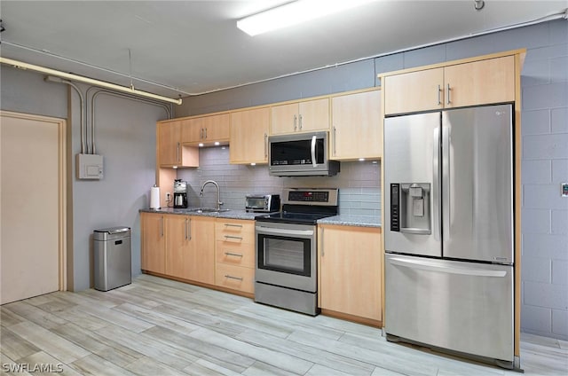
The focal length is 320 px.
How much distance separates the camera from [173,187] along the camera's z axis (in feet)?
17.0

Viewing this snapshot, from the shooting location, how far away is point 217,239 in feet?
13.2

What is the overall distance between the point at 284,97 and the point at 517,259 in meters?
3.03

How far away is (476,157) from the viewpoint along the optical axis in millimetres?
2424

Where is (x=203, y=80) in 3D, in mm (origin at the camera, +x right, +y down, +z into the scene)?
(-1064, -1429, 4297)

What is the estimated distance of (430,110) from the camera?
262 cm

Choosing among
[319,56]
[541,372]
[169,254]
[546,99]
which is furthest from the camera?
[169,254]

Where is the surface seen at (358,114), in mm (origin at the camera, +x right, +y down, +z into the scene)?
(770, -752, 3332)

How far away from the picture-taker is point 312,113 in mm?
3598

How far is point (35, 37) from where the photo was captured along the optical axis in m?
2.98

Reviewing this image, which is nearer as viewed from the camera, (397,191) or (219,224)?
(397,191)

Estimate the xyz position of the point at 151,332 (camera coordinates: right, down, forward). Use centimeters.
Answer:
(-122, 132, 297)

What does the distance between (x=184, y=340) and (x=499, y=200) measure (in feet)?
9.08

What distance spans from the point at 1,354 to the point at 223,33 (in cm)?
324

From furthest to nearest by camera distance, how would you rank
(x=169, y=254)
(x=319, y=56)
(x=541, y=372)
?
(x=169, y=254)
(x=319, y=56)
(x=541, y=372)

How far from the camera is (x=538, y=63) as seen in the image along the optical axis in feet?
9.38

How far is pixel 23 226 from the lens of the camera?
379 centimetres

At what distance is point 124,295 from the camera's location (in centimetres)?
393

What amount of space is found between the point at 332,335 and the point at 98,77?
4087 mm

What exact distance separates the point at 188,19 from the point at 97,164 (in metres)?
2.46

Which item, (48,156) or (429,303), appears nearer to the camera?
(429,303)

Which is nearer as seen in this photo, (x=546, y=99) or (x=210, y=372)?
(x=210, y=372)

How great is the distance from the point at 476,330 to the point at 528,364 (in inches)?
17.7
